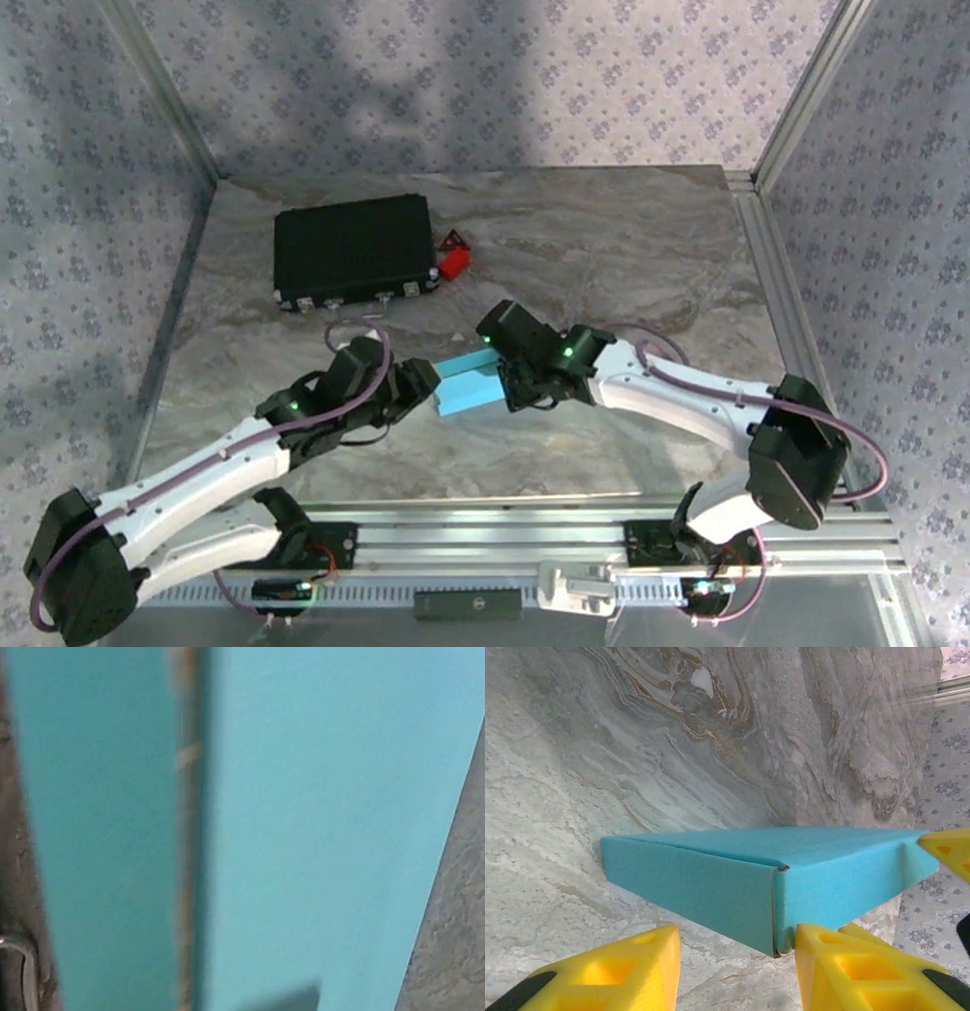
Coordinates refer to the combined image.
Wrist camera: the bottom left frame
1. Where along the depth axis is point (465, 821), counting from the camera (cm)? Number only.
17
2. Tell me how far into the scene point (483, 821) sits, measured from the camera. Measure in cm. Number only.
17
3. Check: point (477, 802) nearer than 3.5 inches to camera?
no
